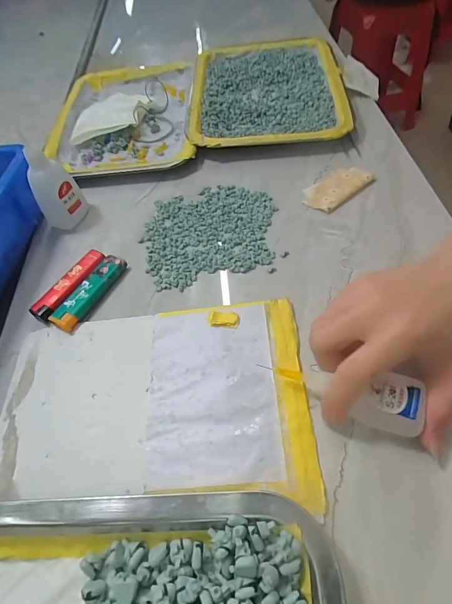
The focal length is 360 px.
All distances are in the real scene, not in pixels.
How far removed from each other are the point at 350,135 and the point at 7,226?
0.366 metres

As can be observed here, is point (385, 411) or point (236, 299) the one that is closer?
point (385, 411)

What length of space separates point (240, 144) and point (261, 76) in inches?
7.75

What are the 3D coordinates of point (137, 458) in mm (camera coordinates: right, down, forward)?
(-57, 100, 233)

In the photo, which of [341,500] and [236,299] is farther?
[236,299]

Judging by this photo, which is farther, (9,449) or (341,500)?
(9,449)

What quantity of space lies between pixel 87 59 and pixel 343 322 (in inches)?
28.55

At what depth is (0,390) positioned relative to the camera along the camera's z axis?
27.4 centimetres

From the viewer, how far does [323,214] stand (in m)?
0.348

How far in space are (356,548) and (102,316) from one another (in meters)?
0.239

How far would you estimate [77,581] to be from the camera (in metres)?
0.201

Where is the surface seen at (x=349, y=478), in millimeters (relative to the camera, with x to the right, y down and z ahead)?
(74, 105, 217)

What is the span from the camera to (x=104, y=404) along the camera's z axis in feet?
0.851

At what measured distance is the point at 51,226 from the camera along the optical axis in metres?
0.379

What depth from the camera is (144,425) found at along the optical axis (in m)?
0.244

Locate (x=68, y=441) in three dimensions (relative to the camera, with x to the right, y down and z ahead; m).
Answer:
(-0.107, 0.095, 0.247)

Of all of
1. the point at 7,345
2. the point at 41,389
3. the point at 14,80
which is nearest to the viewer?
the point at 41,389

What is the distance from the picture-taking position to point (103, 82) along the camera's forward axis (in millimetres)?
563

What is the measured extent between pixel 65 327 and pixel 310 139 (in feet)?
1.041

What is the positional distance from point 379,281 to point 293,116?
0.297 metres

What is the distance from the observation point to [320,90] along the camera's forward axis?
470 mm

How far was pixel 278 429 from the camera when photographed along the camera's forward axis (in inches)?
9.21

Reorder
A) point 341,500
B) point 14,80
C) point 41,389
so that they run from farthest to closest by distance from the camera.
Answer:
point 14,80 > point 41,389 > point 341,500
